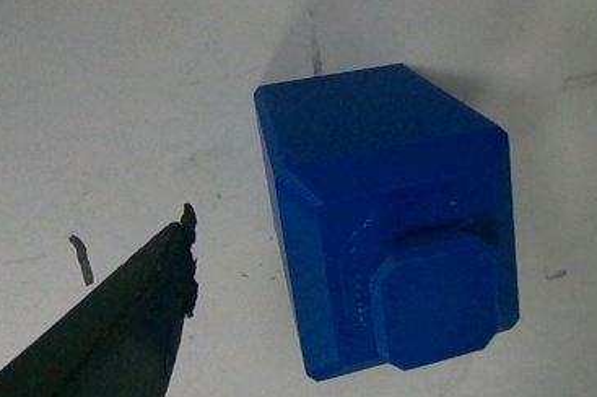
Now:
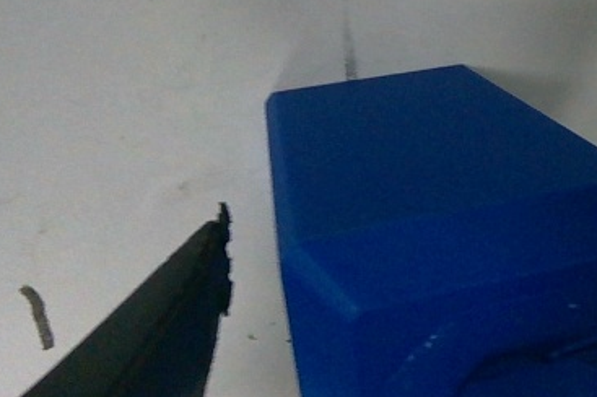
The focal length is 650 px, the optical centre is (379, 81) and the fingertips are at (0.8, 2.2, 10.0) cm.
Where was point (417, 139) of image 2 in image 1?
[363, 115]
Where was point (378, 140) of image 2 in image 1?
[337, 117]
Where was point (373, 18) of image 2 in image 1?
[334, 29]
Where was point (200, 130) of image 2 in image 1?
[206, 115]
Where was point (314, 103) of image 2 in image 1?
[290, 92]
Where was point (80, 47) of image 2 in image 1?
[116, 53]
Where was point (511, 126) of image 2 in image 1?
[429, 106]
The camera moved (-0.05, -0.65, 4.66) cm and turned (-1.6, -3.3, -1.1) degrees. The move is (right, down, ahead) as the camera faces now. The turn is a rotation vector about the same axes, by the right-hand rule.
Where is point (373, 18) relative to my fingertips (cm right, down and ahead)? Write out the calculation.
Match in image 1: (334, 29)
Lens distortion: small
Without the rotation = (334, 29) rotated by (1.6, 3.3, 1.1) degrees = (373, 10)
Disparity in y = 10 - 18 = -8 px, too small to triangulate
Depth by eye: about 13.7 cm
Right of the camera = (x - centre x) * depth / focal length = (373 - 379) * 13.7 / 650 = -0.1 cm
Down from the camera = (y - centre y) * depth / focal length = (18 - 81) * 13.7 / 650 = -1.3 cm
From the fingertips = (right, down, depth) - fingertips = (-0.1, -1.3, 13.7) - (0.8, 2.2, 10.0) = (-0.9, -3.5, 3.7) cm
Between the fingers? no
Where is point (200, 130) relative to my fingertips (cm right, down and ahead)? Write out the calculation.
Match in image 1: (206, 115)
Lens distortion: small
Without the rotation = (206, 115) rotated by (1.6, 3.3, 1.1) degrees = (245, 94)
Disparity in x = 245 - 200 = 45 px
Pixels from centre = 245 - 379 = -134 px
Depth = (focal length * move right - pixels from centre * move ahead) / disparity = (650 * (-0.05) - (-134) * 4.66) / 45 = (-32.5 - (-624.44)) / 45 = 591.94 / 45 = 13.2 cm
Right of the camera = (x - centre x) * depth / focal length = (200 - 379) * 13.2 / 650 = -3.6 cm
Down from the camera = (y - centre y) * depth / focal length = (130 - 81) * 13.2 / 650 = 1.0 cm
From the fingertips = (right, down, depth) - fingertips = (-3.6, 1.0, 13.2) - (0.8, 2.2, 10.0) = (-4.4, -1.2, 3.2) cm
Between the fingers? no
